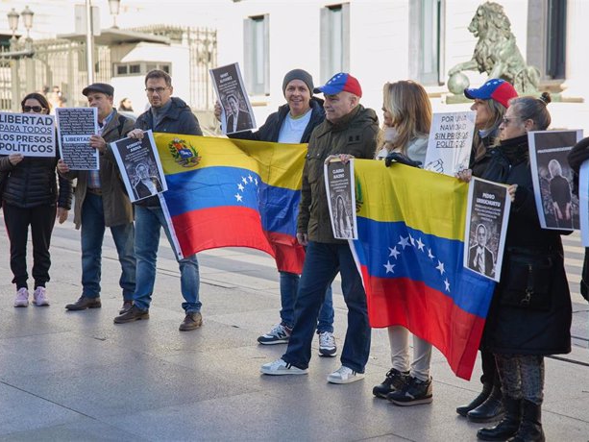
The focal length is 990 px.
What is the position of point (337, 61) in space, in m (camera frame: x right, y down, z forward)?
(1.27, -4.69, 29.28)

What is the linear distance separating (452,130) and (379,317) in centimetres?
126

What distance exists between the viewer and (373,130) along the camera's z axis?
637 cm

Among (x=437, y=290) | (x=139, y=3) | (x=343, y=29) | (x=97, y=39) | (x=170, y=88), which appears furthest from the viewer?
(x=139, y=3)

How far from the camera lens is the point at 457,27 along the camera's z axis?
25.2 meters

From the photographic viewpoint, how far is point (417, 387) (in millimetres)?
5968

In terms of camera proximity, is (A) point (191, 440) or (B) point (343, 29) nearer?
(A) point (191, 440)

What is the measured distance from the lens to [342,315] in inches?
348

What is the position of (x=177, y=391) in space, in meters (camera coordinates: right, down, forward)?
(-0.73, 1.06, 6.16)

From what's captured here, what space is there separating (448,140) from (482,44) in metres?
16.4

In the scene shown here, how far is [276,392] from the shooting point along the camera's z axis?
6.18 meters

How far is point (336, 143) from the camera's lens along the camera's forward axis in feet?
20.9

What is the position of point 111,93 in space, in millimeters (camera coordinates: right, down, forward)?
(-1574, -1098, 8571)

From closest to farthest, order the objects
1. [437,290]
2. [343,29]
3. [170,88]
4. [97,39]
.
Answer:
[437,290], [170,88], [343,29], [97,39]

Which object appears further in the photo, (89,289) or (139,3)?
(139,3)

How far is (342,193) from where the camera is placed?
616cm

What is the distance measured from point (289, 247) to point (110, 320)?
6.01ft

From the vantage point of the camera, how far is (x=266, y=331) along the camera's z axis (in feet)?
26.4

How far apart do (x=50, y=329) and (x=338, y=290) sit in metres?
3.31

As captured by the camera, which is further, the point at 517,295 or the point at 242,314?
the point at 242,314

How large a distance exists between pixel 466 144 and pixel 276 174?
234 cm

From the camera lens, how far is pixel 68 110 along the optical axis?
27.5 ft

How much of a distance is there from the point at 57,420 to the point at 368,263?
207cm
